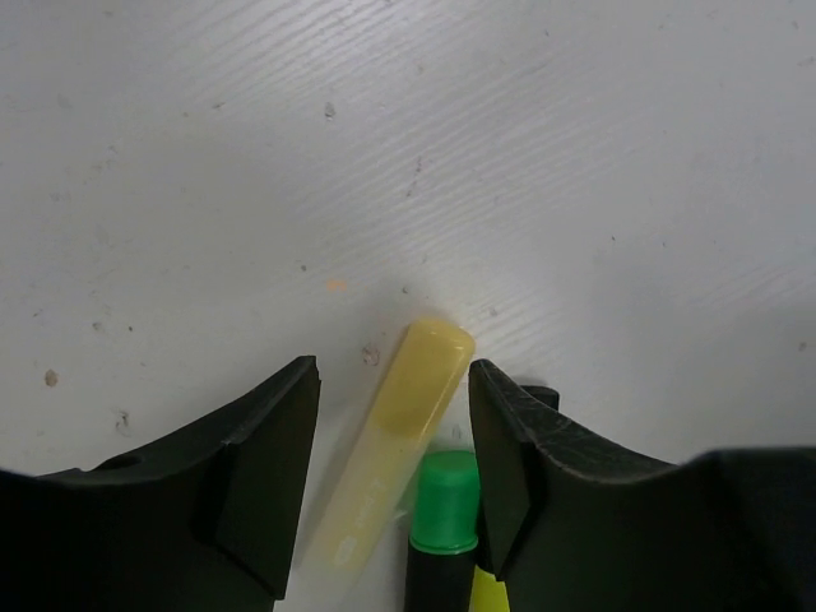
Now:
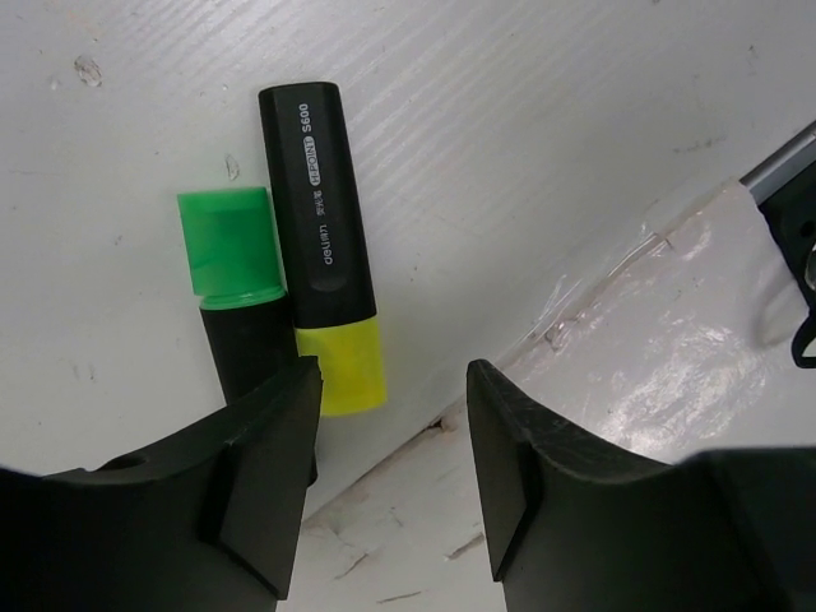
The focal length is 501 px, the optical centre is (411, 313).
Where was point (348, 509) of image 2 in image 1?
out of view
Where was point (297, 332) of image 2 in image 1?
[477, 571]
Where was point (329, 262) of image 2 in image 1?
hidden
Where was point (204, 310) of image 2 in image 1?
[414, 549]
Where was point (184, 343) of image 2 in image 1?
[375, 558]
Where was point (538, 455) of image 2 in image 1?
on the gripper
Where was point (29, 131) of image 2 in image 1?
hidden
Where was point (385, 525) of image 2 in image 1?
out of view
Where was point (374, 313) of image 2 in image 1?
hidden
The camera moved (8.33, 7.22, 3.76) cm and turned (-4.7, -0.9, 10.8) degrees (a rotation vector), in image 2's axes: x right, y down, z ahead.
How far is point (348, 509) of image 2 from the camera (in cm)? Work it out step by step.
In image 1: out of view, so can't triangulate
Estimated depth ≈ 19.8 cm
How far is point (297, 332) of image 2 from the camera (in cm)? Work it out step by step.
In image 1: (477, 571)
Lens distortion: small
Corrected for the turn = (477, 571) rotated by (4.7, 0.9, -10.8) degrees = (524, 505)
Shift in x = 524 − 297 = 227 px
Pixels from centre = 524 − 411 = 113 px
Depth = (focal length × move right − pixels from centre × move ahead) ÷ shift = (501 × 8.33 − 113 × 3.76) ÷ 227 = (4173.33 − 424.88) ÷ 227 = 3748.45 ÷ 227 = 16.5 cm
